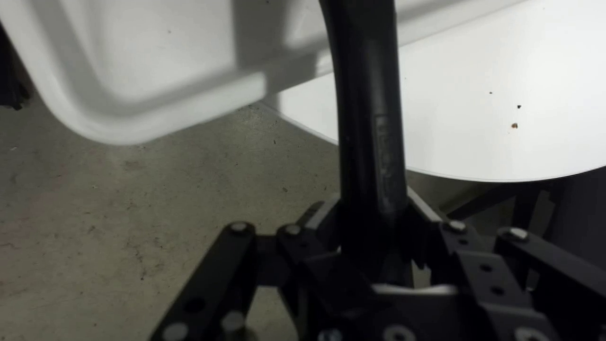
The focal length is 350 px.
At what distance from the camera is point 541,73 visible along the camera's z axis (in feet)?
0.844

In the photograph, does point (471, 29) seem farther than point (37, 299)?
No

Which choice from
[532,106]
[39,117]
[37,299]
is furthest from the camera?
[37,299]

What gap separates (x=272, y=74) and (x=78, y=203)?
0.856m

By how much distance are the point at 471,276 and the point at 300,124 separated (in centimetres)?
13.8

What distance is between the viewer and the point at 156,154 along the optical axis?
86.1cm

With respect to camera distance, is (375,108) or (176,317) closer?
(176,317)

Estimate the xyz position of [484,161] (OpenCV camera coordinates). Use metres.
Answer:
(0.136, -0.007, 0.261)

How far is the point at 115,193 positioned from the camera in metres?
0.852

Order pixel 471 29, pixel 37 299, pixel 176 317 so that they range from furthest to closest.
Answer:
pixel 37 299 > pixel 471 29 > pixel 176 317

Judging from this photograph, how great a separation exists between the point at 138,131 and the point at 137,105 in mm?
22

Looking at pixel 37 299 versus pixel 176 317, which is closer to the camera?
pixel 176 317

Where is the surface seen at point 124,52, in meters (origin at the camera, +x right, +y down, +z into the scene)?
(-0.085, -0.056, 0.165)

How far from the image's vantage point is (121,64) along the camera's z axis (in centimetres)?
16.6

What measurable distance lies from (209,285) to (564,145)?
1.006ft

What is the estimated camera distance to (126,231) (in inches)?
34.67

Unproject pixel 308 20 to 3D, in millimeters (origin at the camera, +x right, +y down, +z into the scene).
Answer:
(3, -83, 192)

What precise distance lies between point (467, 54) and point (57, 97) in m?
0.234

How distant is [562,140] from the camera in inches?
11.03

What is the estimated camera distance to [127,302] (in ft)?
3.036

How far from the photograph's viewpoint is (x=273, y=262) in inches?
4.16

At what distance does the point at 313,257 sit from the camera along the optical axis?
0.343ft

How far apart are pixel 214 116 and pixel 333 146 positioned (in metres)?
0.863
